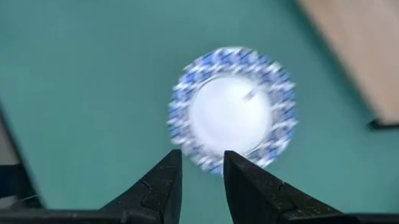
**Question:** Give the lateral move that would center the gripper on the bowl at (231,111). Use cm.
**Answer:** 6.7 cm to the right

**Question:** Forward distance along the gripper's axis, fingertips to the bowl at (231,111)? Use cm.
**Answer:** About 27.4 cm

